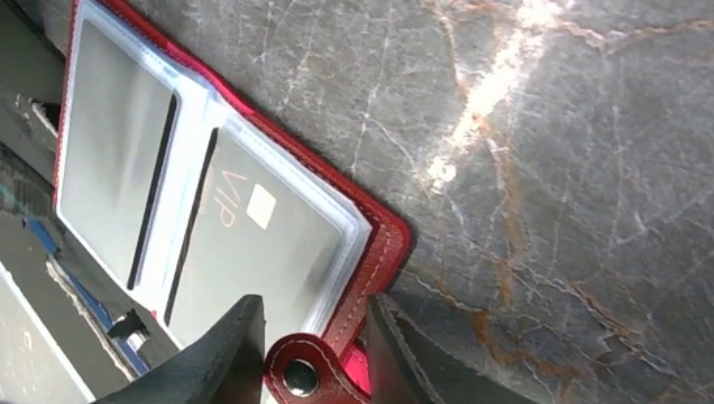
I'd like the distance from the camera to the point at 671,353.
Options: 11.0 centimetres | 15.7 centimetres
11.0 centimetres
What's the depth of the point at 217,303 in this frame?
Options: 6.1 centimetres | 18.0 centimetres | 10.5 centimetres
18.0 centimetres
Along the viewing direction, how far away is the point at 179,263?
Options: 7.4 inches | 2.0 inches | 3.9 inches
7.4 inches
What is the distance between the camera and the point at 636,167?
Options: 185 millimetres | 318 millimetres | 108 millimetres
108 millimetres
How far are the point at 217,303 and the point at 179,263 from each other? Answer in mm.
21 millimetres.
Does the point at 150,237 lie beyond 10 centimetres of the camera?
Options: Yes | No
Yes
